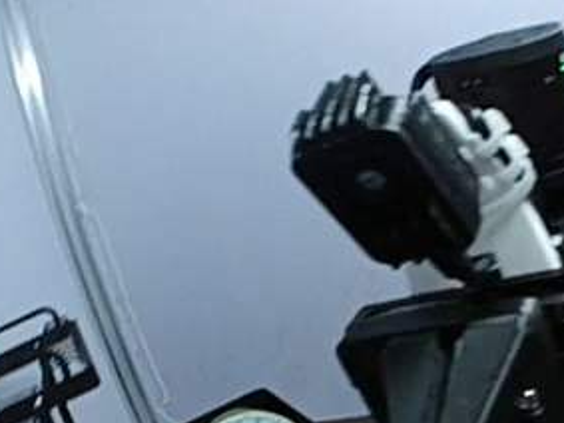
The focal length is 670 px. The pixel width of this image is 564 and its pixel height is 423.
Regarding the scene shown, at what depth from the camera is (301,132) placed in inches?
6.68

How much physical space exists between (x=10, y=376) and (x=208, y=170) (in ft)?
1.199

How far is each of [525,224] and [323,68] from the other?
64.4 centimetres

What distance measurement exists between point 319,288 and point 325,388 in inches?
5.81

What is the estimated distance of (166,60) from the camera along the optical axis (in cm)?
88.9

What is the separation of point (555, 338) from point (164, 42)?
78.4 cm

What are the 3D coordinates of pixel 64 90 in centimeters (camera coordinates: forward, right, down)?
(95.9, -32.4, -18.2)

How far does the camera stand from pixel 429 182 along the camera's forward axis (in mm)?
163

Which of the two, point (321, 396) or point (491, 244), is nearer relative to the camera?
point (491, 244)

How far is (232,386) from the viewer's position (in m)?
0.969

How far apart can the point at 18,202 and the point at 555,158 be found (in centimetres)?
83.7

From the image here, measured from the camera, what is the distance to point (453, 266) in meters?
0.196

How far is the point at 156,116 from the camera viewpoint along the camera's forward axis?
91.2 centimetres

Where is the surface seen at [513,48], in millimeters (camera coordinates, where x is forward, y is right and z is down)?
(230, 81, -61)

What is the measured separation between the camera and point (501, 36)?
26.4 centimetres

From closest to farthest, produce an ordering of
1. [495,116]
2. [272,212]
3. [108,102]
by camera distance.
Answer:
[495,116] → [272,212] → [108,102]

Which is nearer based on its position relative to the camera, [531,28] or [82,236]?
[531,28]

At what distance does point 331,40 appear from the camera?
31.57 inches

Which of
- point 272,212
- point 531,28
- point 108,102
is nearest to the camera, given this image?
point 531,28

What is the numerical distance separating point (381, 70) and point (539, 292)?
62.6 centimetres

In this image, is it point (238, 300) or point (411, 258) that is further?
point (238, 300)

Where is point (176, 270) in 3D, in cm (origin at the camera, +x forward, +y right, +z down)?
(95.6, -15.2, 8.1)

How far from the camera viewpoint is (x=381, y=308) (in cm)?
22.6
